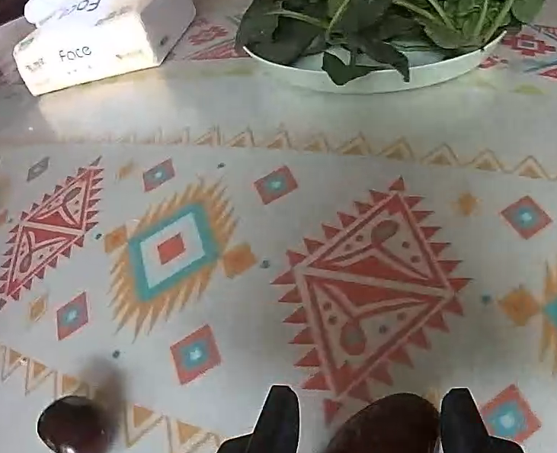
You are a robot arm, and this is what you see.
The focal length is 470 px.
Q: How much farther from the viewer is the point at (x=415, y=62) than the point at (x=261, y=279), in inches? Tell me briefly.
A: 1.8 inches, approximately.
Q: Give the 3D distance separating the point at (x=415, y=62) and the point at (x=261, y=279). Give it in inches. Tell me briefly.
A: About 5.5 inches.
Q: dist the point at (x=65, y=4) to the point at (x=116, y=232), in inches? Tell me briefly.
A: I get 9.5 inches.
